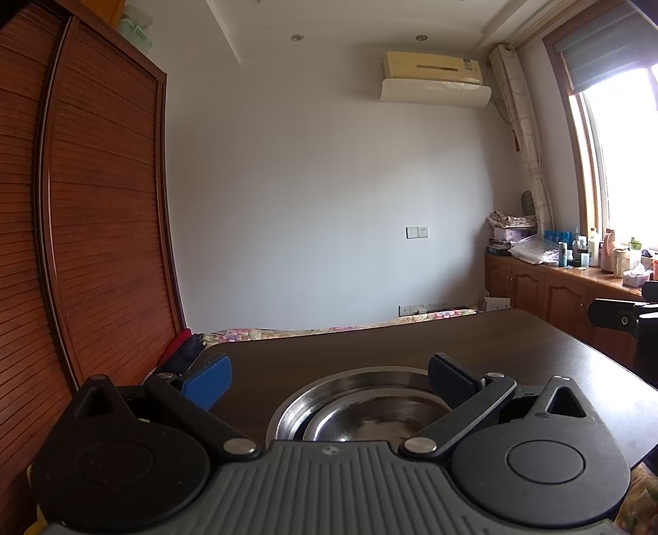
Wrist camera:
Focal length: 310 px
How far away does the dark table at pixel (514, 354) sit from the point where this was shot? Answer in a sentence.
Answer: I'd say 40 cm.
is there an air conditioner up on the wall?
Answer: Yes, there's a yellowish one mounted high on the back wall.
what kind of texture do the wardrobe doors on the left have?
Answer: They have horizontal slats, like louvers, in reddish-brown wood.
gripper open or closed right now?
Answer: It's open, with a wide gap between the two fingers.
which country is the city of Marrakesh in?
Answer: Marrakesh is in Morocco.
